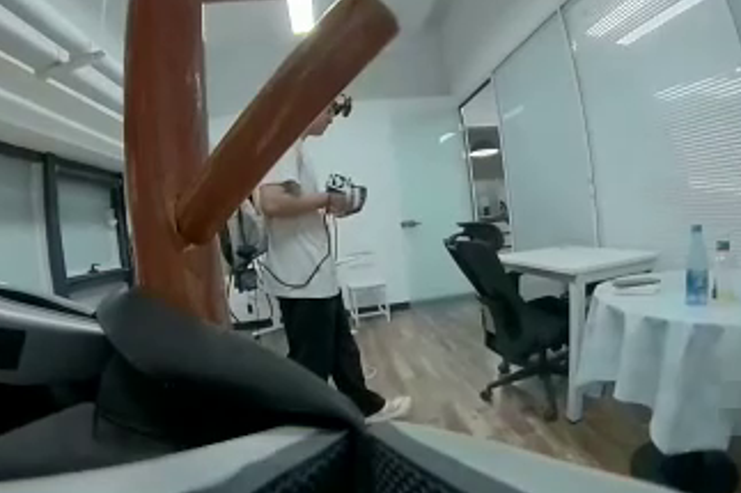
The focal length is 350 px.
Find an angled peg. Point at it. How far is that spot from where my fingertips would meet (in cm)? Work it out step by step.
Where the fingertips would meet: at (332, 414), depth: about 10.7 cm
Angled peg: at (292, 113), depth: about 9.2 cm
Ahead = object depth - fingertip depth = 9.2 - 10.7 = -1.5 cm
Right of the fingertips: about -1.0 cm
Down from the fingertips: about -9.1 cm
Total distance = sqrt(ahead^2 + right^2 + down^2) = sqrt((-1.5)^2 + (-1.0)^2 + (-9.1)^2) = 9.3 cm
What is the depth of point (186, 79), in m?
0.117
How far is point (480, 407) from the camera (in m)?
1.807
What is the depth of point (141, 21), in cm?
11.1
